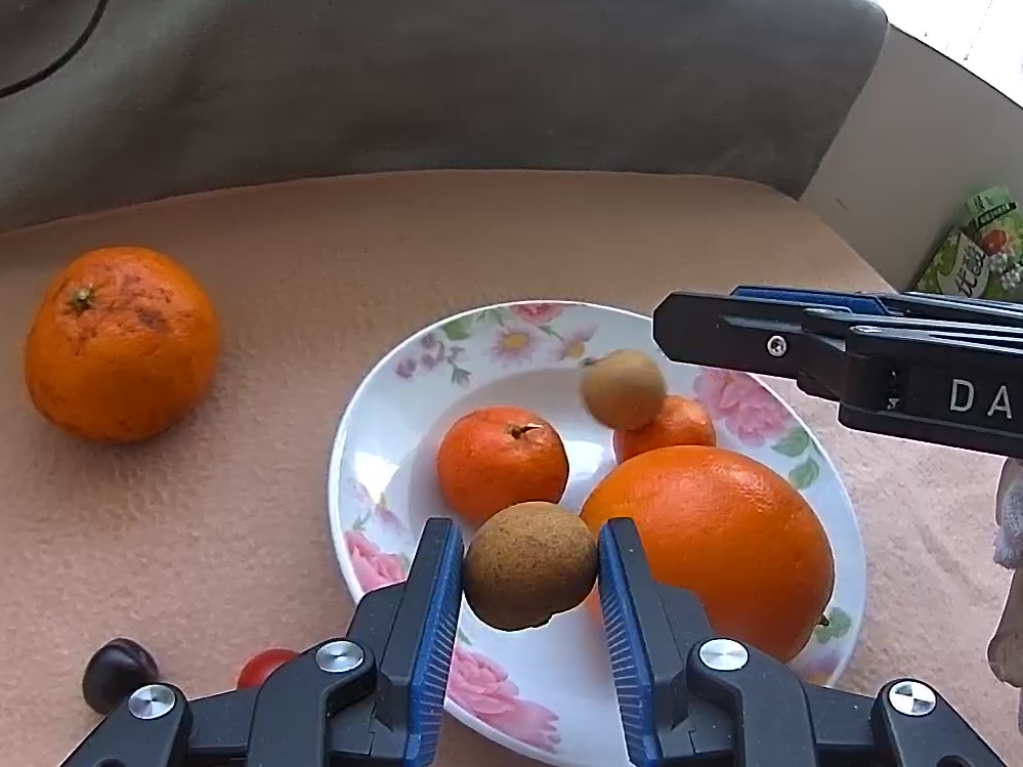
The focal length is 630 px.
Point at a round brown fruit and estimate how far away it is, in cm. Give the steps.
Location: (534, 560)
Endpoints: (500, 512), (555, 613)
Size in pixels = sqrt((555 - 500)**2 + (613 - 512)**2) = 115 px
Real size ~ 2.2 cm
Distance = focal length * real size / size in pixels = 630 * 2.2 / 115 = 12.1 cm
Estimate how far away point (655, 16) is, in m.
0.315
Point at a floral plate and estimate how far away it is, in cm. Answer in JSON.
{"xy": [534, 689], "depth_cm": 15.0}
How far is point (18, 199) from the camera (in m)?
0.212
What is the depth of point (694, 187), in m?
0.419
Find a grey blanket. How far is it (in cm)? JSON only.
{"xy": [317, 5], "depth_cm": 22.9}
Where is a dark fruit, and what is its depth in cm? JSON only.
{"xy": [119, 667], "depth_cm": 12.3}
